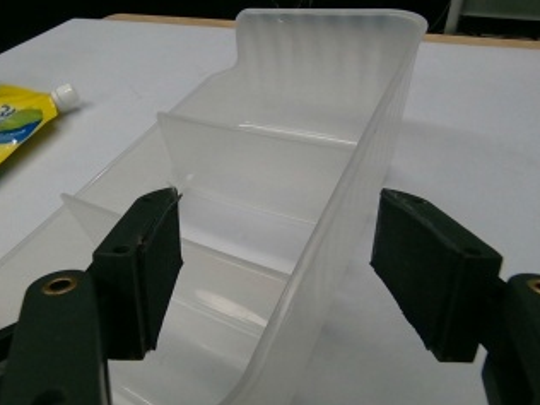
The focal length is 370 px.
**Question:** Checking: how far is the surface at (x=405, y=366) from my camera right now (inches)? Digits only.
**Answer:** 6.6

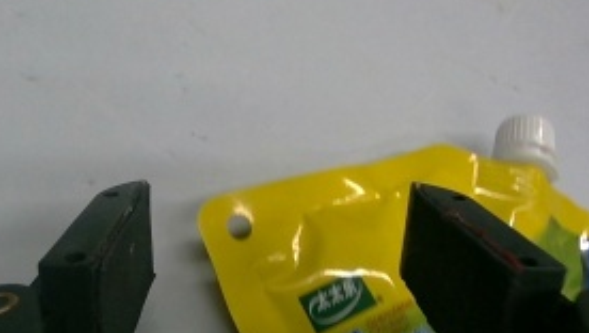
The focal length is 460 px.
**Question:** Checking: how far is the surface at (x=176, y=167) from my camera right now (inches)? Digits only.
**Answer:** 5.4

